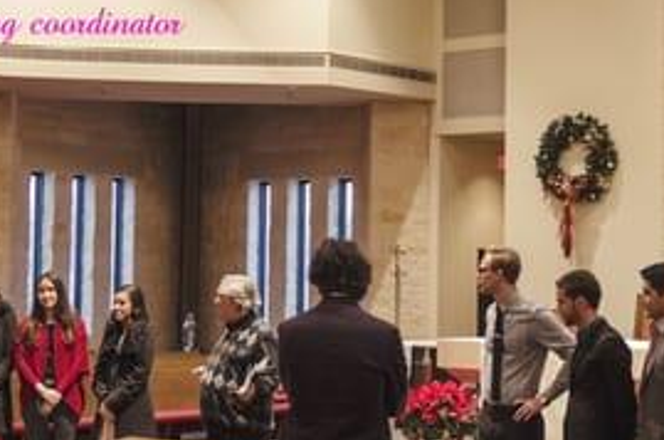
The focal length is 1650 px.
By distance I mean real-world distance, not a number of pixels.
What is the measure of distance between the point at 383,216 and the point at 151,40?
9.99 feet

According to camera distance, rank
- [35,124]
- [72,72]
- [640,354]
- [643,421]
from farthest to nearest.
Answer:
1. [35,124]
2. [72,72]
3. [640,354]
4. [643,421]

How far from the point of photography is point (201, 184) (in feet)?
62.1

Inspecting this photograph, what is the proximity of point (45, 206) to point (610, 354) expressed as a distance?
42.4ft

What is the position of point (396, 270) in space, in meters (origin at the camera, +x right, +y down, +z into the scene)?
(0.64, 0.50, 16.34)

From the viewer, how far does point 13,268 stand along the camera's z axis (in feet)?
56.4

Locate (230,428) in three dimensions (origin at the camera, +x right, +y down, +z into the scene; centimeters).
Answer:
(-40, 83, 657)

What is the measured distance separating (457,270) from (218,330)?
11.0 ft

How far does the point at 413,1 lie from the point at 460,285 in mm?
2891

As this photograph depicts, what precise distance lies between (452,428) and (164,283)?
9.74m

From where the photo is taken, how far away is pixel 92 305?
1823 cm

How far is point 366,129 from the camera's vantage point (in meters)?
16.8

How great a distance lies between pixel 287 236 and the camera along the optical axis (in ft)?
59.7

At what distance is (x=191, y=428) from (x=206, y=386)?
598 centimetres

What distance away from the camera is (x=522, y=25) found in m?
15.4

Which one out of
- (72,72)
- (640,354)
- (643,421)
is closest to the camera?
(643,421)

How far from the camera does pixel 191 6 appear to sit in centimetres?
1497

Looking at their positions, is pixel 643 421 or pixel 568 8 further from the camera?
pixel 568 8

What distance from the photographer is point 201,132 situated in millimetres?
18910

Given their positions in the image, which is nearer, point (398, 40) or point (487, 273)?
point (487, 273)

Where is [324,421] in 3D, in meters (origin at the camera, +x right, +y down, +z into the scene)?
(-0.02, 0.60, 4.93)

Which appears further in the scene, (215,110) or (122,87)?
(215,110)

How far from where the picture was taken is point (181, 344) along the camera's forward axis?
18447 mm
